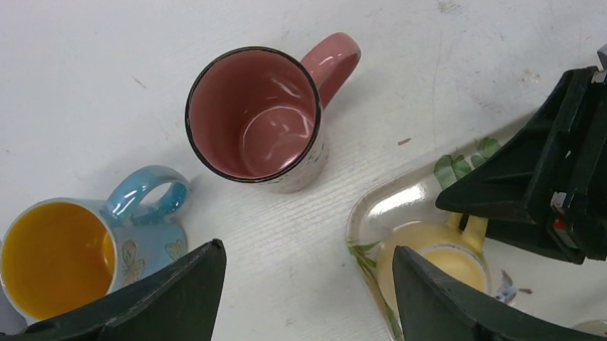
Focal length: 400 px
Question: Shifting the blue mug located at <72, 250> which way, left or right in the camera view, would widen the horizontal gap between it and the handle located at <332, 61>?
Answer: Left.

Question: If this image were projected onto a thin translucent screen, which side of the blue mug located at <72, 250> would the pink mug located at <257, 102> seem to be on, left or right, to someone standing beside the projector?
Answer: Right.

Question: If a scanner read this picture from top to bottom, which of the handle located at <332, 61> or the blue mug located at <72, 250> would get scanned last?
Answer: The blue mug.

